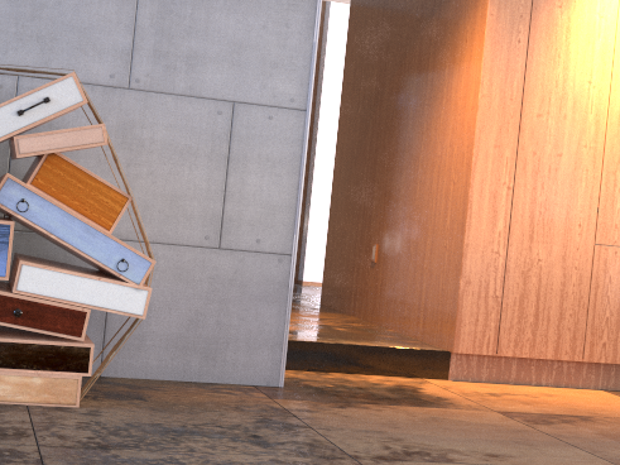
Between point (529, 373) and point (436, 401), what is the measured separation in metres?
1.12

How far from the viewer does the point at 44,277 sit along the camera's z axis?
4.31 meters

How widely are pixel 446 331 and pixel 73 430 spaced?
2846mm

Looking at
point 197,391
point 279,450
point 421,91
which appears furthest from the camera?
point 421,91

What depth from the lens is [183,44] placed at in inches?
203

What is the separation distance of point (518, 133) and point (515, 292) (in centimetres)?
88

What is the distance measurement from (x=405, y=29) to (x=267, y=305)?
8.75 feet

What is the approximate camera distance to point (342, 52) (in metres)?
10.4

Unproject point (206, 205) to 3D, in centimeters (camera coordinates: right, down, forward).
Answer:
(-49, -13, 523)

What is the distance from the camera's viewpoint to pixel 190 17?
5.17 m

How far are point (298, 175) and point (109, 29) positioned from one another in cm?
112

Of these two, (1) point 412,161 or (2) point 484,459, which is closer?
(2) point 484,459

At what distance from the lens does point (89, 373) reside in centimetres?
437

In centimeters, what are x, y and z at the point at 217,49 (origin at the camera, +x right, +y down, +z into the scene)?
(-43, -86, 522)

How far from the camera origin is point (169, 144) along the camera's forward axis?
517 cm

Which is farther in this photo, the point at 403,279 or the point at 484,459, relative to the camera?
the point at 403,279

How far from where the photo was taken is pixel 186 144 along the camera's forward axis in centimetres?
519

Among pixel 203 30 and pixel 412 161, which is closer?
pixel 203 30

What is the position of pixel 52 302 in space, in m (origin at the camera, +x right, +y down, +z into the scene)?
(-1.00, 0.27, 4.31)

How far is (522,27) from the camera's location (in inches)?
245

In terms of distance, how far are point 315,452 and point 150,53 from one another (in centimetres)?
210

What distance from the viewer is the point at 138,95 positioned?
512 centimetres

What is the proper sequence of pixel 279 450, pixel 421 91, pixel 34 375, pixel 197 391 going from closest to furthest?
pixel 279 450, pixel 34 375, pixel 197 391, pixel 421 91
